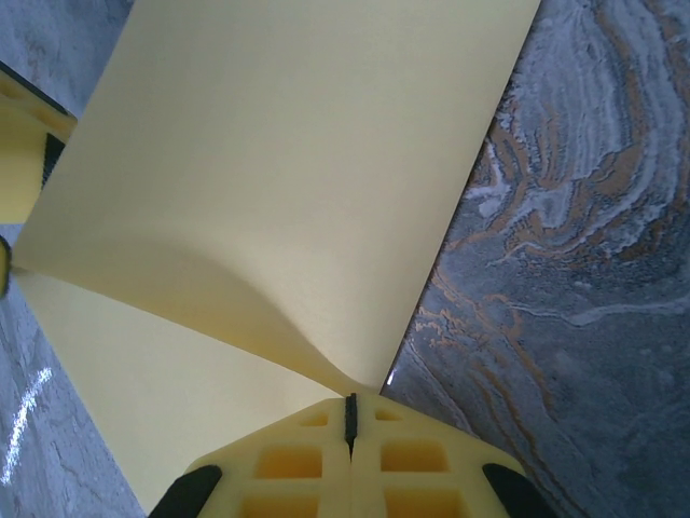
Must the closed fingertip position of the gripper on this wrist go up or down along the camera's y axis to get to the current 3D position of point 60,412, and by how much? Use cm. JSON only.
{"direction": "down", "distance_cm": 3.7}

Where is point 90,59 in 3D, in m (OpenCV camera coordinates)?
(-0.109, -0.085, 0.178)

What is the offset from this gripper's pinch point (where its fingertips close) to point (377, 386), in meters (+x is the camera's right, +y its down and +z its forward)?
(0.007, -0.004, 0.009)

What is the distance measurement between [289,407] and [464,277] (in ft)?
0.194

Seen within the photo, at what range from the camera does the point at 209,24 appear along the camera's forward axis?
0.114m

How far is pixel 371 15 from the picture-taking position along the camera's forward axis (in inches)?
3.70

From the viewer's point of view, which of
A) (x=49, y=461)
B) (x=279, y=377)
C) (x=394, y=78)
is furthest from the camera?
(x=49, y=461)

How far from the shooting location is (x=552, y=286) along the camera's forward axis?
0.265ft

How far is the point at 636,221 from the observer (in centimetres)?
7.3

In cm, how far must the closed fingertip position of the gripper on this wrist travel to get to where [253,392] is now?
3.8

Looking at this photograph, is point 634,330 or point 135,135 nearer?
point 634,330

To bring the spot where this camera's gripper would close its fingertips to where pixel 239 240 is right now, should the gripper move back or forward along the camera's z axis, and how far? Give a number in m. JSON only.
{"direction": "forward", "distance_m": 0.019}

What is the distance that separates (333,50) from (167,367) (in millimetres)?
107

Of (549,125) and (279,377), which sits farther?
(279,377)

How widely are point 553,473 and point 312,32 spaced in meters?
0.109

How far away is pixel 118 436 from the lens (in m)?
0.157

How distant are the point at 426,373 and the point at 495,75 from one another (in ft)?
0.215

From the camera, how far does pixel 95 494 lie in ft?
0.591

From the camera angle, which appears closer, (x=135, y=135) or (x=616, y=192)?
(x=616, y=192)

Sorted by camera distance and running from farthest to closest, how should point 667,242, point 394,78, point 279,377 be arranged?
point 279,377 → point 394,78 → point 667,242

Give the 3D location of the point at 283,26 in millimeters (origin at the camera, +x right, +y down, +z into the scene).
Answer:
(-16, -58, 104)

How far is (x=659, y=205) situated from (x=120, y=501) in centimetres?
20.5

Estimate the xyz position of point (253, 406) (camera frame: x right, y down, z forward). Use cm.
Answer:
(-2.6, 4.2, 12.0)

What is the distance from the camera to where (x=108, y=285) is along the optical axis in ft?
0.419

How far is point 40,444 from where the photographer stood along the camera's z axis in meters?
0.210

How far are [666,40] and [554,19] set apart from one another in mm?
19

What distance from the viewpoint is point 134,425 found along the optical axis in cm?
15.1
